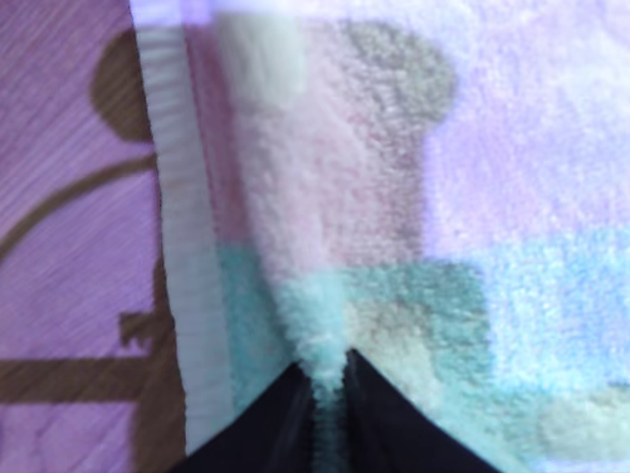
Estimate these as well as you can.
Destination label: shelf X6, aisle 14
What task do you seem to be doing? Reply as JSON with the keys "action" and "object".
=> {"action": "grasping or handling", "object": "cloth"}
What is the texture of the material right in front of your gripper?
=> It looks soft and fuzzy, with a short, fluffy pile.
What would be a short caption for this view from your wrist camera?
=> Gripper close to a folded, pastel cloth
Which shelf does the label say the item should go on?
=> Shelf X6
Depth to the tea towel located at (503,188), please.
=> roughly 14.7 cm
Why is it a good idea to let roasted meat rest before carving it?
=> Resting lets the juices settle back into the meat, so less runs out when it is cut.
